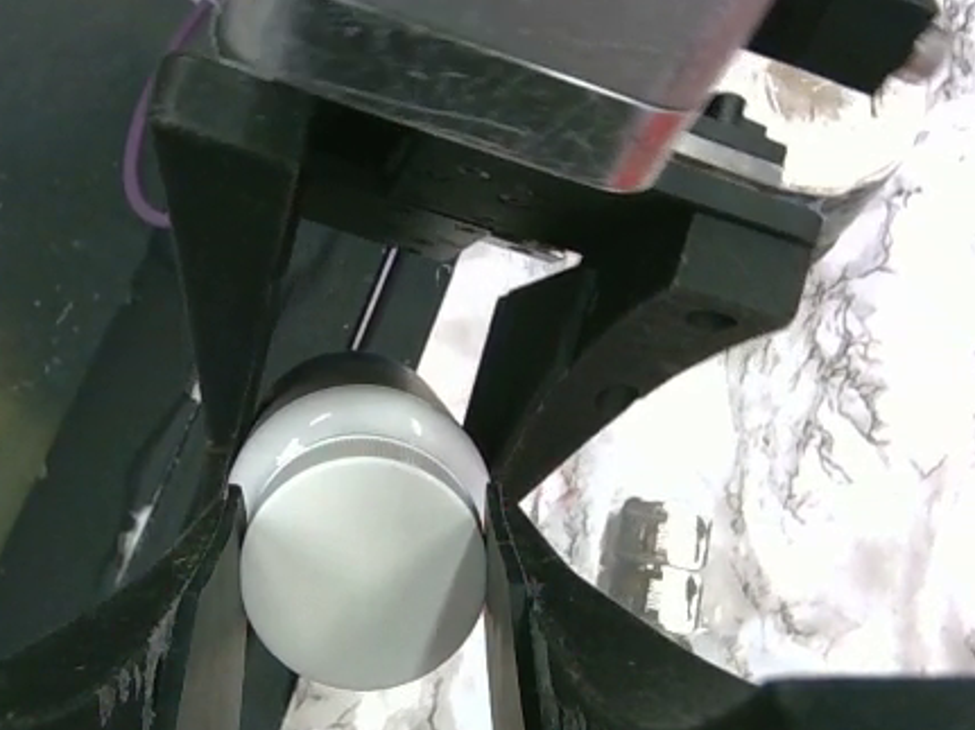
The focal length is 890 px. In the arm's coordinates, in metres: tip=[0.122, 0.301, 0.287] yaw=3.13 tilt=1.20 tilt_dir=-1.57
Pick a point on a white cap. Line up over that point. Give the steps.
White cap: pixel (363, 480)
Spot straight below the gripper: (370, 524)
Gap right in the image: about 0.000 m
Gap up in the image: about 0.003 m
Image right, in the arm's axes = (cos(yaw), sin(yaw)) = (cos(3.13), sin(3.13)) = (-1.000, 0.012)
Image up, in the arm's axes = (-sin(yaw), cos(yaw)) = (-0.012, -1.000)
Move = gap right * image right + gap up * image up = 0.000 * (-1.000, 0.012) + 0.003 * (-0.012, -1.000) = (0.000, -0.003) m
Target = tip + move = (0.122, 0.301) + (0.000, -0.003) = (0.122, 0.298) m
Distance to move = sqrt(0.000^2 + (-0.003)^2) = 0.003 m
Lined up before moving (within 0.02 m)? 0.003 < 0.02, so yes
